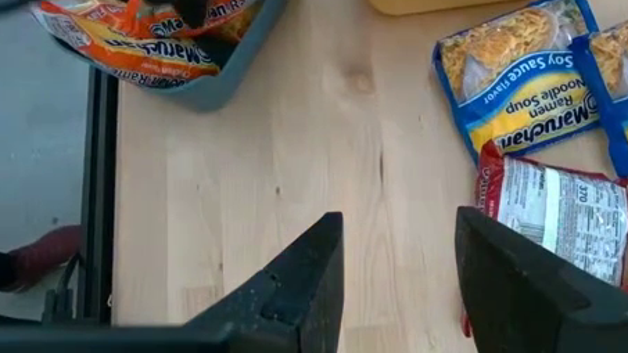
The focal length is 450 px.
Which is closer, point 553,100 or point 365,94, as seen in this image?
point 553,100

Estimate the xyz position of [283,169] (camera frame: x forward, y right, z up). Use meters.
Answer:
(0.384, -0.025, 0.006)

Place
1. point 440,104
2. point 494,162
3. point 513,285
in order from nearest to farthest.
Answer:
point 513,285 → point 494,162 → point 440,104

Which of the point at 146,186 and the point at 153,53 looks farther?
the point at 146,186

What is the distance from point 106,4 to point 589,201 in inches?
14.45

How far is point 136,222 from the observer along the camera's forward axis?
396 mm

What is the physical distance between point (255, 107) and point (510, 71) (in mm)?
215

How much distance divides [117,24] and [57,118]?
1286 millimetres

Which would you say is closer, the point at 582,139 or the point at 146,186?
the point at 582,139

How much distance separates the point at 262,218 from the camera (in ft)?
1.24

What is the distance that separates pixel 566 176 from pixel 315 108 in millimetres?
207

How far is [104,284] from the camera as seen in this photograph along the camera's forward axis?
0.39 metres

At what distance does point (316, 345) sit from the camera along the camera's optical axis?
0.235ft

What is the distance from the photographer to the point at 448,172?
36.0 cm

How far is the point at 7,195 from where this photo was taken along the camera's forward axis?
55.15 inches

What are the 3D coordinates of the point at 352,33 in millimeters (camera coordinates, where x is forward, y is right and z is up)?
(402, 35, 129)

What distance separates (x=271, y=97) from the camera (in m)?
0.40

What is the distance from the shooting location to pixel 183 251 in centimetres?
38.3

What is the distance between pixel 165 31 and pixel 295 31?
0.12 metres

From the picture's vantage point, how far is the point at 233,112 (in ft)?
1.33

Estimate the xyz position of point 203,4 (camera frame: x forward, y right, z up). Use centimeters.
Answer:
(30.1, -7.3, 11.4)

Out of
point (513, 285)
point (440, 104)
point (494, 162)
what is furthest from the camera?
point (440, 104)

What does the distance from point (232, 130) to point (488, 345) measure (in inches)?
13.41
